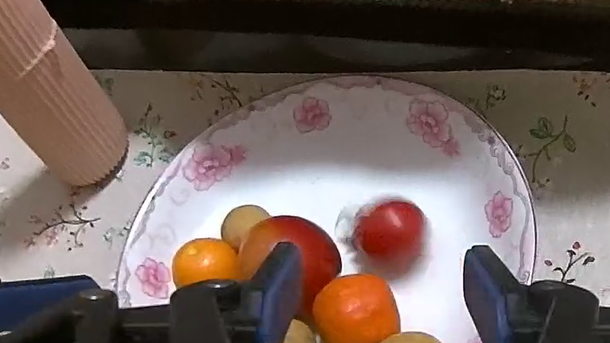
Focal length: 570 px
A gripper closing on the small red tomato at (x=389, y=230) needs an opening of about 28 millimetres.
From the lens, the small red tomato at (x=389, y=230) is about 221 millimetres away.
Relative to the camera, the white floral plate sits at a depth of 282 millimetres.
The small red tomato at (x=389, y=230) lies at a distance from the white floral plate at (x=318, y=149) of about 77 millimetres.
